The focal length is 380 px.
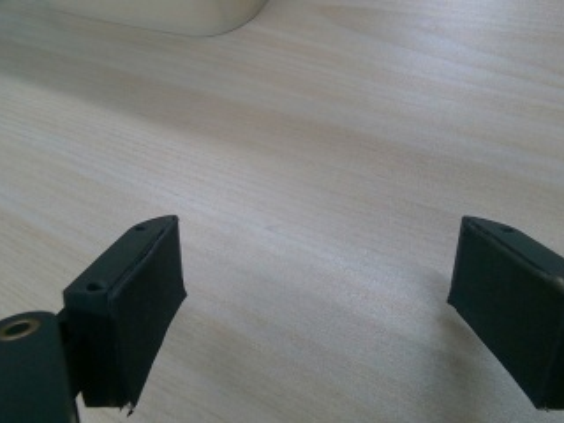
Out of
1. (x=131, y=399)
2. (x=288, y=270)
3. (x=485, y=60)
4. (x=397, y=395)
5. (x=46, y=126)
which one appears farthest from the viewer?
(x=46, y=126)

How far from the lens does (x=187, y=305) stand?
0.12 metres

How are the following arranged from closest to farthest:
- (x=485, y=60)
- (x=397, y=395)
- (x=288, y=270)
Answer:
(x=397, y=395) → (x=288, y=270) → (x=485, y=60)

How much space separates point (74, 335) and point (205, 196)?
0.271 ft

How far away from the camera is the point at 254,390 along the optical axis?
108 mm

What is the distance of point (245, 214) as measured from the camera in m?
0.14

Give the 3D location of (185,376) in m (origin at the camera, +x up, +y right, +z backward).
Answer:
(-0.049, -0.028, -0.113)

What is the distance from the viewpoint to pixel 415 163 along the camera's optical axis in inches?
5.33

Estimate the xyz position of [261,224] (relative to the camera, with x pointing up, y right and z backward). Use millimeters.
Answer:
(-5, -7, -133)

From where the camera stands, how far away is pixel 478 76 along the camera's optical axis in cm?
14.9

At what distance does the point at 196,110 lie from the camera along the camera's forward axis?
163mm

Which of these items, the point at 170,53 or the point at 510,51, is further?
the point at 170,53

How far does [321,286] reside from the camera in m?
0.12

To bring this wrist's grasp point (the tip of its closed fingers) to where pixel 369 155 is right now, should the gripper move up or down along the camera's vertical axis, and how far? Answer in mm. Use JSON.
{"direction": "up", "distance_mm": 27}

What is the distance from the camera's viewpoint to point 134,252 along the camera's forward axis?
7.7 centimetres

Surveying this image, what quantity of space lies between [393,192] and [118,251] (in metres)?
0.09

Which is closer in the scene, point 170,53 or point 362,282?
point 362,282

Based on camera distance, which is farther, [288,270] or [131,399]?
[288,270]

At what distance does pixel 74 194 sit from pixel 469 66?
0.543ft

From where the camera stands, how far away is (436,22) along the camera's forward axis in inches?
6.56

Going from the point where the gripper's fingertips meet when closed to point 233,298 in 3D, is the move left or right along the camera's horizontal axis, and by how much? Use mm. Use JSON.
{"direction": "left", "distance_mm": 24}

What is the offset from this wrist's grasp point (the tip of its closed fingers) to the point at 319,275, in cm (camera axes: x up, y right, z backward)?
(-1.4, 0.3, -0.9)

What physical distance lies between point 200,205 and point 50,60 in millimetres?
130

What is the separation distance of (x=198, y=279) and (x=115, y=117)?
0.294 feet

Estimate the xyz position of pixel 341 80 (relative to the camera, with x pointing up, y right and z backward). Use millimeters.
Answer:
(55, 24, -159)

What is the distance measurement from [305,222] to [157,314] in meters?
0.06

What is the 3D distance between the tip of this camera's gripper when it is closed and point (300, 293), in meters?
0.02
